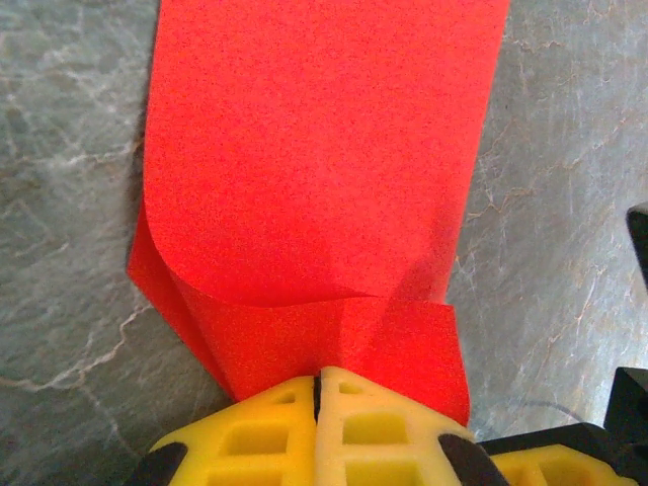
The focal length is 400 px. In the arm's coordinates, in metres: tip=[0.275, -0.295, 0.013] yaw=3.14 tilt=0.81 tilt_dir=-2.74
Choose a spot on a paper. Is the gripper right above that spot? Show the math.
Paper: pixel (314, 171)
Spot straight below the gripper: (316, 387)
Gap right in the image: about 0.000 m
Gap up in the image: about 0.051 m
Image right, in the arm's axes = (cos(yaw), sin(yaw)) = (cos(3.14), sin(3.14)) = (-1.000, 0.002)
Image up, in the arm's axes = (-sin(yaw), cos(yaw)) = (-0.002, -1.000)
Move = gap right * image right + gap up * image up = 0.000 * (-1.000, 0.002) + 0.051 * (-0.002, -1.000) = (0.000, -0.051) m
New position = tip + move = (0.275, -0.295) + (0.000, -0.051) = (0.275, -0.346) m
Length of the move = sqrt(0.000^2 + (-0.051)^2) = 0.051 m
Lined up (within 0.02 m)? 0.051 >= 0.02, so no
